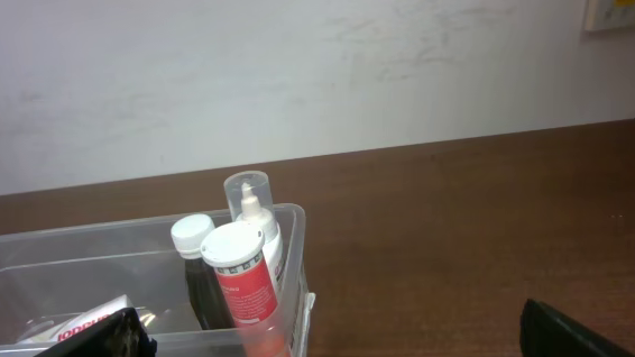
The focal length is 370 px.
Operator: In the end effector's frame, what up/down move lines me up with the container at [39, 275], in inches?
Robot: down by 5.6in
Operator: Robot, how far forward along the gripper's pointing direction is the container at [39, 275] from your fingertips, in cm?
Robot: 20.7cm
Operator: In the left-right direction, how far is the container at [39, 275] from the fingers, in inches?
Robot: left by 10.4in
